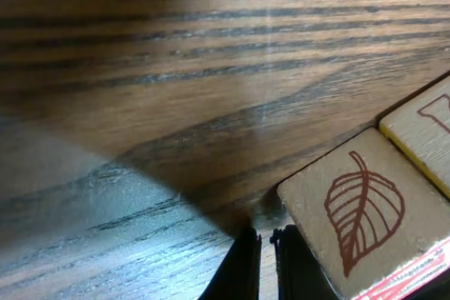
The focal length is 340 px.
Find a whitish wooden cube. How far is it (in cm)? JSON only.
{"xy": [382, 227], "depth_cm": 7.3}
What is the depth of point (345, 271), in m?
0.070
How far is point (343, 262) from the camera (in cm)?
7.1
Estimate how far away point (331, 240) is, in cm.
7.4
